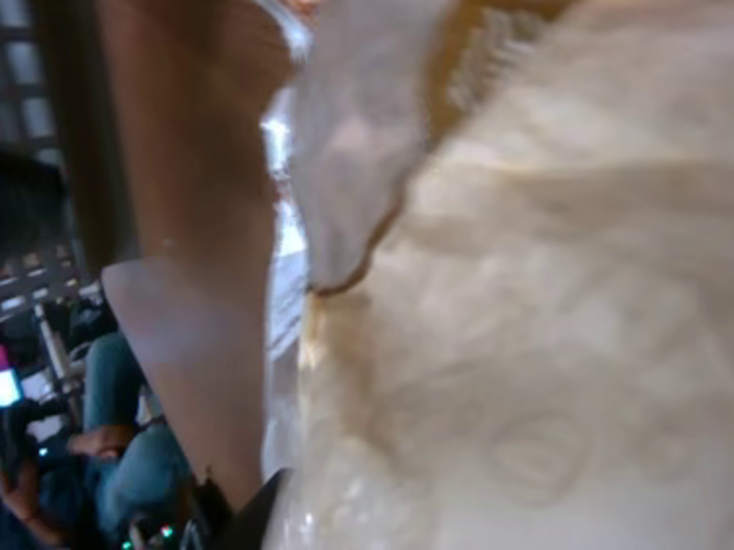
Comparing the surface at (18, 363) with the surface at (116, 474), the object at greater depth is the surface at (18, 363).
Comparing the surface at (637, 173) with the surface at (226, 513), the object at greater depth is the surface at (226, 513).
Comparing the surface at (28, 73) with the surface at (222, 202), the object at greater depth is the surface at (28, 73).
The distance between the lens and the surface at (110, 130) is 19.9 inches.
The surface at (226, 513) and the surface at (18, 363) sit about 99.5 inches from each other.
The distance of the surface at (28, 73) from the surface at (110, 130) is about 2.8 inches.
